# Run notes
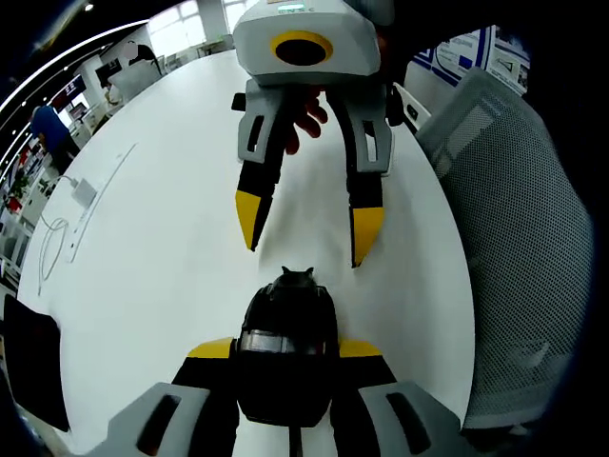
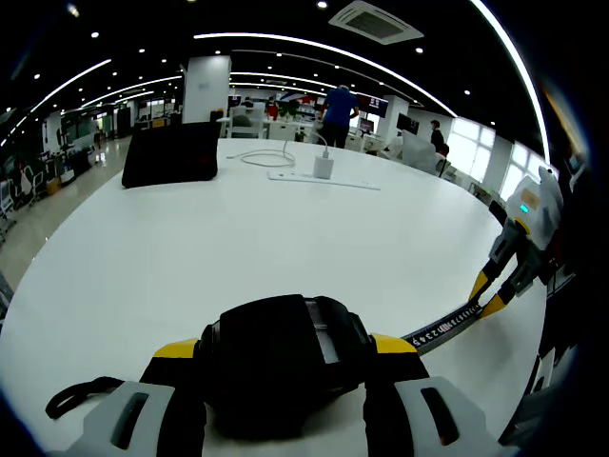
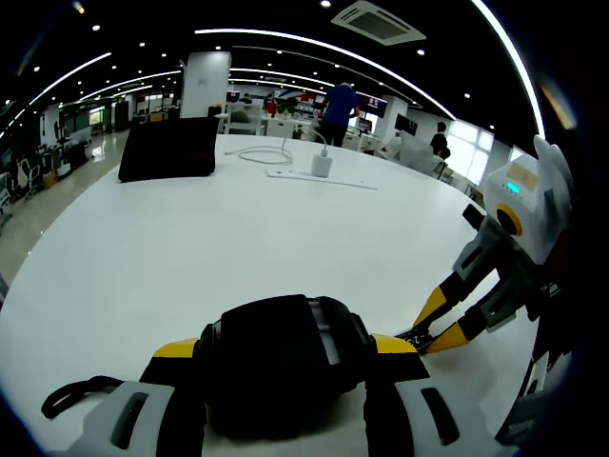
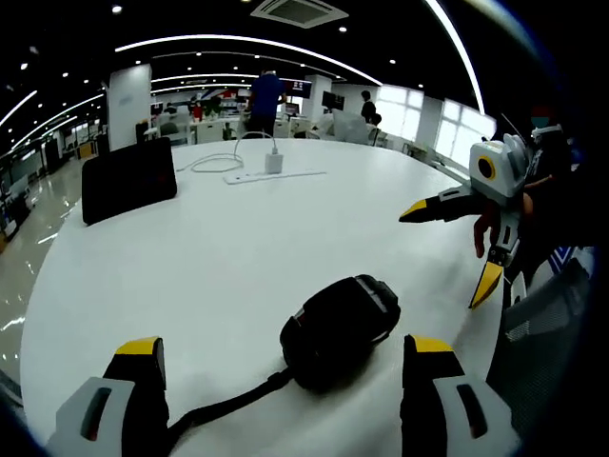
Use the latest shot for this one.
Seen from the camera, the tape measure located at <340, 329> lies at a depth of 10.5 cm.
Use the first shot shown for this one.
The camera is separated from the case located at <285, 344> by 7.3 cm.
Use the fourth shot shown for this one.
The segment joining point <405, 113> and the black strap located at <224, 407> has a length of 625.8 cm.
